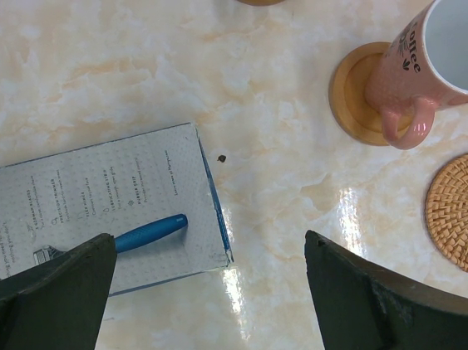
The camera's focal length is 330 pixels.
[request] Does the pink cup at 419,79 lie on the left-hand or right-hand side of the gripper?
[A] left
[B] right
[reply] [B] right
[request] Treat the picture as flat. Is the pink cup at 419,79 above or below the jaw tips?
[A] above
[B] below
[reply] [A] above
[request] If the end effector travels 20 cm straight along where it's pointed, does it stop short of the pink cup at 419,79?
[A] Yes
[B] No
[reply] [B] No
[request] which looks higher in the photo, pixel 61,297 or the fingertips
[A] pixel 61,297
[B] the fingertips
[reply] [B] the fingertips
